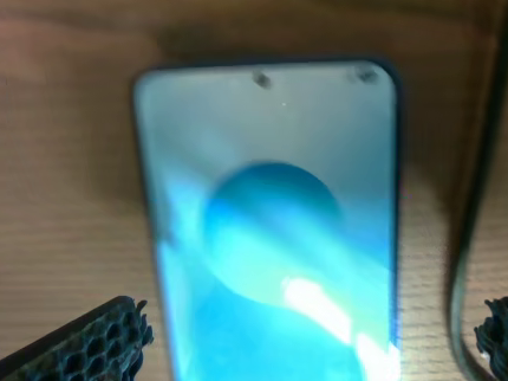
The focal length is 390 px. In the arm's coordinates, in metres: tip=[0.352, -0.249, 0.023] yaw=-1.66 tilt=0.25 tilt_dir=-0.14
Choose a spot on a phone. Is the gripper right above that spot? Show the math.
Phone: at (267, 136)
Going straight down, the gripper lands at: (307, 279)
Error right in the image: about -0.012 m
Error up in the image: about 0.043 m
Image right, in the arm's axes = (cos(yaw), sin(yaw)) = (cos(-1.66), sin(-1.66)) = (-0.089, -0.996)
Image up, in the arm's axes = (-sin(yaw), cos(yaw)) = (0.996, -0.089)
Move = error right * image right + error up * image up = -0.012 * (-0.089, -0.996) + 0.043 * (0.996, -0.089) = (0.044, 0.008) m
Goal = tip + move = (0.352, -0.249) + (0.044, 0.008) = (0.396, -0.241) m
Length of the move = sqrt(0.044^2 + 0.008^2) = 0.045 m
Lined up (within 0.02 m)? 0.045 >= 0.02, so no
